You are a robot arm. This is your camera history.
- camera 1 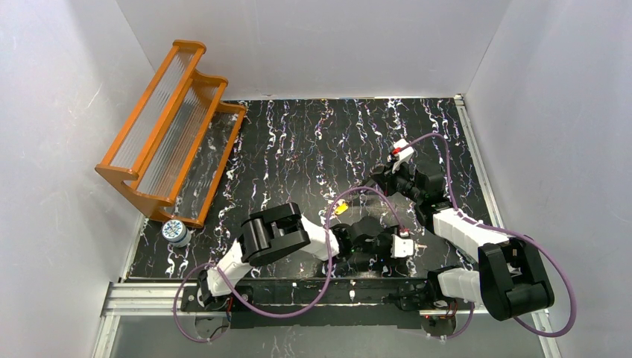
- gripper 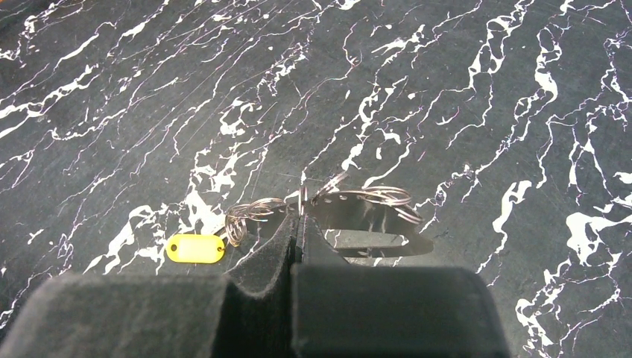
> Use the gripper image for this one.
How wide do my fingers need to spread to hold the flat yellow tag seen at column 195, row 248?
The estimated width of the flat yellow tag seen at column 195, row 248 is 2.4 centimeters.
